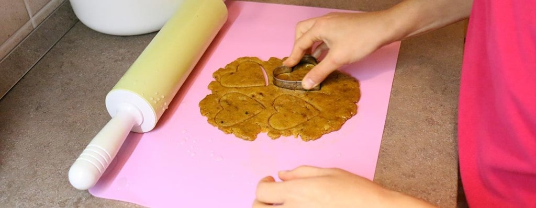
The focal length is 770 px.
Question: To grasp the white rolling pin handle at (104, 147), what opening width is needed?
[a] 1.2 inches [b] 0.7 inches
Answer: a

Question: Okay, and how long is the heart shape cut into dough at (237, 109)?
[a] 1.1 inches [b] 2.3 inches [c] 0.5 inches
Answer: b

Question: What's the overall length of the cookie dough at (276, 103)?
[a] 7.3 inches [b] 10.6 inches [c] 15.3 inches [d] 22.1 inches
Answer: a

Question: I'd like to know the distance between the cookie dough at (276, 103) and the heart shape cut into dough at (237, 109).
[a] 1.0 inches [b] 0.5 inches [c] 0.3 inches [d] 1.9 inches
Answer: d

